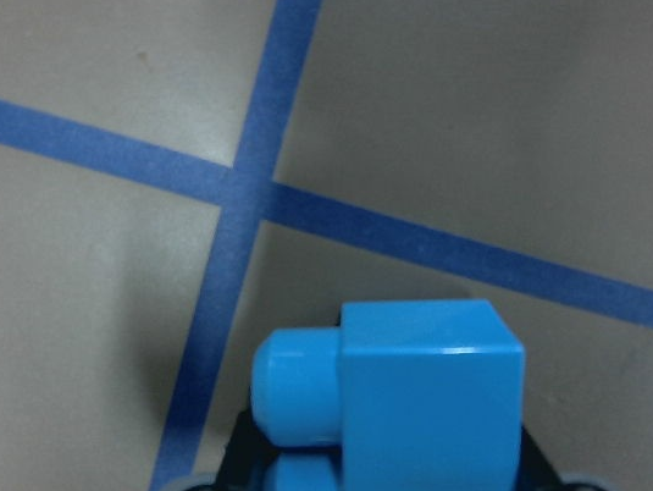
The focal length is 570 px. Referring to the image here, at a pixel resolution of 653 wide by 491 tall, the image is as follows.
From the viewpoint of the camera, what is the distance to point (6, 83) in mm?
136

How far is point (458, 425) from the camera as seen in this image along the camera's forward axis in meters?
0.12

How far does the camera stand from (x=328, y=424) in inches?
4.88

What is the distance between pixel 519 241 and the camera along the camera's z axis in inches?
5.92

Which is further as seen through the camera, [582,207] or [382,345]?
[582,207]

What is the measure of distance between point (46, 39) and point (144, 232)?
0.05 m

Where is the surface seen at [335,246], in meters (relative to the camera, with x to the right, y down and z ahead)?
(0.002, 0.000, 0.148)

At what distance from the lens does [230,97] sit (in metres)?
0.14

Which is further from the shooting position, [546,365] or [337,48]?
[546,365]

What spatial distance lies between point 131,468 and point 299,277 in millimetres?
69

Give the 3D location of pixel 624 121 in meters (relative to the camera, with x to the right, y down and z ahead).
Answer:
(0.077, -0.032, 0.144)

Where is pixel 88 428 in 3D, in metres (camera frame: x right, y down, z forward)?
(-0.063, 0.048, 0.152)

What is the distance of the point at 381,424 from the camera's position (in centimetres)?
12.0

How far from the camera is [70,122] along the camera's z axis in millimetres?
139

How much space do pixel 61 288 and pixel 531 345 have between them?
126mm

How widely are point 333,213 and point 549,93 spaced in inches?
2.46

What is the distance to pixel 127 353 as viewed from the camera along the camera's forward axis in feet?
0.49

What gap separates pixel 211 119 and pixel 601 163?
0.331 ft

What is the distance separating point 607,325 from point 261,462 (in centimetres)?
10.0

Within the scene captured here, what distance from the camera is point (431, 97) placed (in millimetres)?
140

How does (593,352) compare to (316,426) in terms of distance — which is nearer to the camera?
(316,426)
